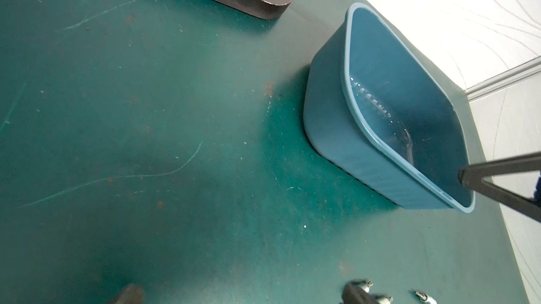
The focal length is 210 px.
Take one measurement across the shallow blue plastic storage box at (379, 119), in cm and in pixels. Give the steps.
True span ≈ 21.3 cm
Edges: (319, 50), (456, 208)
Span in the image = √((456 - 319)² + (208 - 50)²) = 209 px
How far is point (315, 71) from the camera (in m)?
0.220
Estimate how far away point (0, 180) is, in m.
0.104
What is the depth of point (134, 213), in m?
0.129
